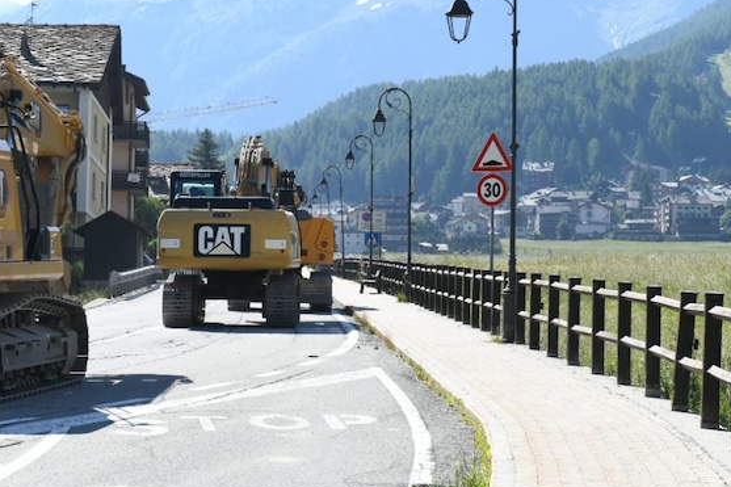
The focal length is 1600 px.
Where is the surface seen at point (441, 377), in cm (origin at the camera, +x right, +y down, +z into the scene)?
(86, 152, 1840)

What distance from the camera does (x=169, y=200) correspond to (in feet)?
118

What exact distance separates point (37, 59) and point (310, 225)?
117ft

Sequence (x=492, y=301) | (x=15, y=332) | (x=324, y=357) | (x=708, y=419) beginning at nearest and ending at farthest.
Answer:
1. (x=708, y=419)
2. (x=15, y=332)
3. (x=324, y=357)
4. (x=492, y=301)

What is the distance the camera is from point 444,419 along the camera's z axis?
1490 cm

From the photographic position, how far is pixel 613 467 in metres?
10.9

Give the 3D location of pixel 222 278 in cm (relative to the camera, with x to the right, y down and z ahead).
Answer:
(-298, 74, 3334)

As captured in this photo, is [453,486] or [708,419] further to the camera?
[708,419]

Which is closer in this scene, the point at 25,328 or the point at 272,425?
the point at 272,425

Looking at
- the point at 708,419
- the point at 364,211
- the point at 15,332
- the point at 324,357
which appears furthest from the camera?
the point at 364,211

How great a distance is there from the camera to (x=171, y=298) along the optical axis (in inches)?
1243

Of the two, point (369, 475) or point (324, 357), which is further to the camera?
point (324, 357)

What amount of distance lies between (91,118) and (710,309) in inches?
2601

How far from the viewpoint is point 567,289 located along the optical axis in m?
21.0

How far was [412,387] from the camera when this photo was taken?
18245mm

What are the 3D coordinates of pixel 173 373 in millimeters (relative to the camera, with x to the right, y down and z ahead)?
(-2338, 1587, 19550)

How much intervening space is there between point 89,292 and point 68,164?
114ft

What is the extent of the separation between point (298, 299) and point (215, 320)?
3629 millimetres

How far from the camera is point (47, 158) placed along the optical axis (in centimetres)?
1862

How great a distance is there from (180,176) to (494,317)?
1195 centimetres

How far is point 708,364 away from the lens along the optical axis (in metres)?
13.2

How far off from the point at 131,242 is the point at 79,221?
4260mm

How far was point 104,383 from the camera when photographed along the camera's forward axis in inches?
705
